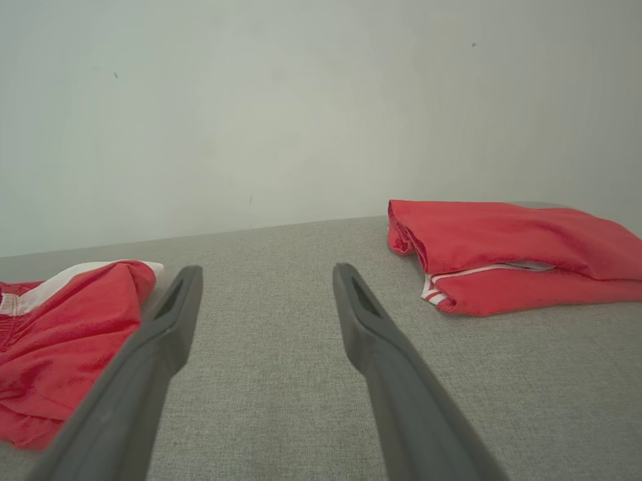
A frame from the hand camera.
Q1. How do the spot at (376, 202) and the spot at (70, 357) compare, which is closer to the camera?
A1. Should be the spot at (70, 357).

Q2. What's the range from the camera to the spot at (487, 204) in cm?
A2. It's about 39.0 cm away.

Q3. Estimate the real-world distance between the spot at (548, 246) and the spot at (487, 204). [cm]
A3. My estimate is 10.4 cm.

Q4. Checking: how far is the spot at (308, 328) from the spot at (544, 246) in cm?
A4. roughly 21.2 cm

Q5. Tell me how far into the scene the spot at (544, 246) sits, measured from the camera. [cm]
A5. About 29.8 cm from the camera.

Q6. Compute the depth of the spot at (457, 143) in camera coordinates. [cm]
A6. That's 59.3 cm.

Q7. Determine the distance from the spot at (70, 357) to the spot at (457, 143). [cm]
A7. Just about 61.2 cm.

